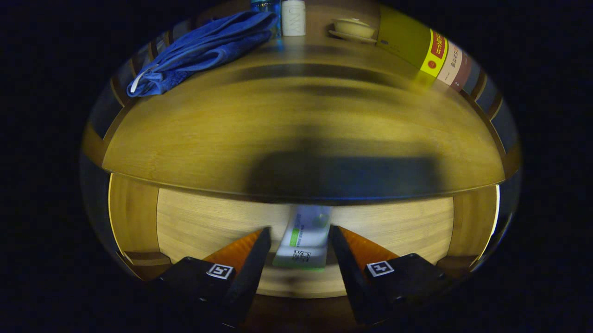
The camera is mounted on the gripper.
1. How much distance separates the camera from the drawer near (195, 222)?
a) 561 millimeters b) 140 millimeters c) 223 millimeters d) 354 millimeters
b
2. Guess how far the spot at (211, 244) is from the lens.
a) 134 millimeters b) 218 millimeters
a
3. Estimate depth: the spot at (217, 256).
a) 132 millimeters b) 75 millimeters
b
